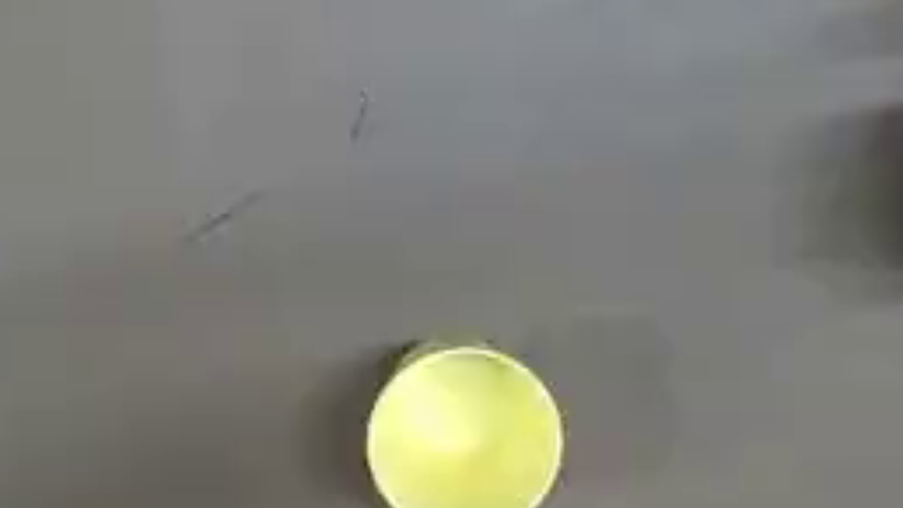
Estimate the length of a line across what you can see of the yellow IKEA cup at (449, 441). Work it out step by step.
True span ≈ 7.7 cm
Edge pixels: (369, 441), (561, 441)
Apparent span = 561 − 369 = 192 px
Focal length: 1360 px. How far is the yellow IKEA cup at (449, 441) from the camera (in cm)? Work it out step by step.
Depth = focal length × true span / apparent span = 1360 × 7.7 / 192 = 54.5 cm
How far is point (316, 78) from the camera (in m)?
0.591
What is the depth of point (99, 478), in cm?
62.2
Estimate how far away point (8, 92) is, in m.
0.595
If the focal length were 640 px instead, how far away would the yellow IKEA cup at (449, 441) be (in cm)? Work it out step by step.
Depth = focal length × true span / apparent span = 640 × 7.7 / 192 = 25.7 cm
